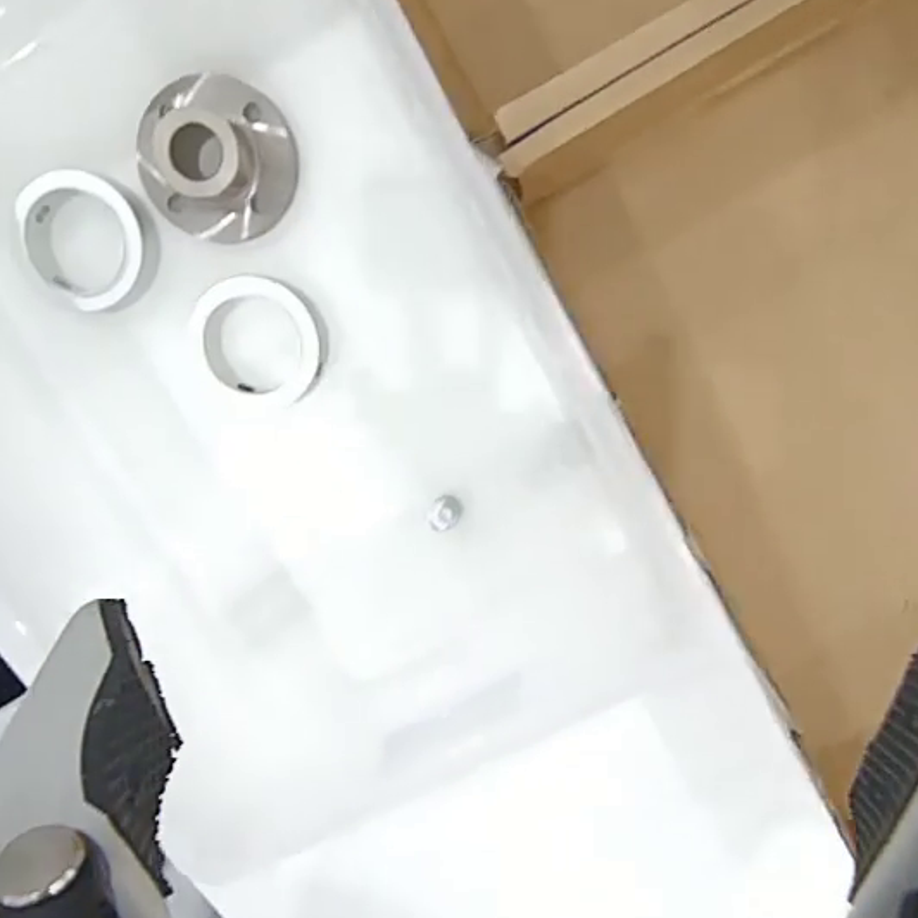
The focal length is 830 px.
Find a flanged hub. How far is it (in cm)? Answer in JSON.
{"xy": [209, 159], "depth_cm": 28.6}
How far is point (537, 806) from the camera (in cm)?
38.6
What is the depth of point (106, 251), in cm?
30.4
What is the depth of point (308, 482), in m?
0.336
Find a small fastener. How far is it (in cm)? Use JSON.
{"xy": [446, 513], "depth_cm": 33.8}
